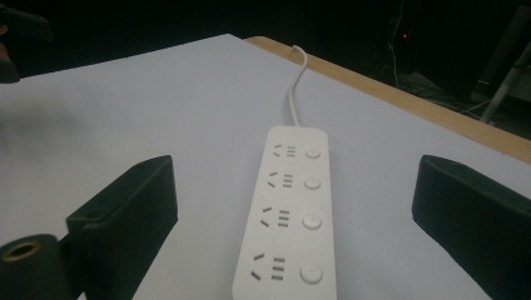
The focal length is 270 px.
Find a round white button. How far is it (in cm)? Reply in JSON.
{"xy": [311, 271], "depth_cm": 17.8}
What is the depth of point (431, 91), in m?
1.671
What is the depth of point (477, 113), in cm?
146.3
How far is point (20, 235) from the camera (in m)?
0.234
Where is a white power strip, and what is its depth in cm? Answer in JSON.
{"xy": [286, 261], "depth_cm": 18.6}
